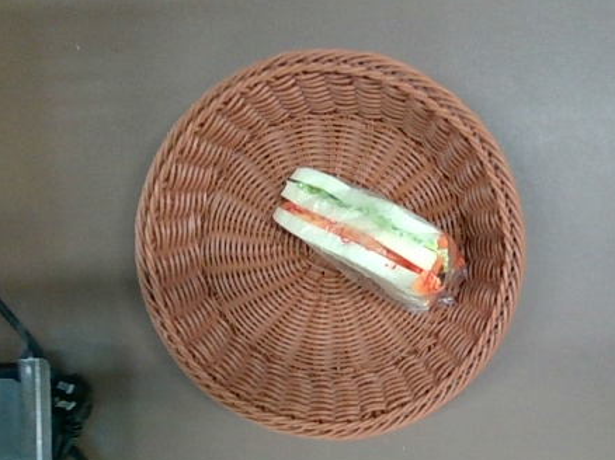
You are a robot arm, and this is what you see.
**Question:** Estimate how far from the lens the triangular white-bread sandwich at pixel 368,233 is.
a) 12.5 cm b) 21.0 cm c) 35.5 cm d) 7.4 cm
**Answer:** c

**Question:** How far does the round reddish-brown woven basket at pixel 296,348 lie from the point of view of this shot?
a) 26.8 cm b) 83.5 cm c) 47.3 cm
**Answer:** c

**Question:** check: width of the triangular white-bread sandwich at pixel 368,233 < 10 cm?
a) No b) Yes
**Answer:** b

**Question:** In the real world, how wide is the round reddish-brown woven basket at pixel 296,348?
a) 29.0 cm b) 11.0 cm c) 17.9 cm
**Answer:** a

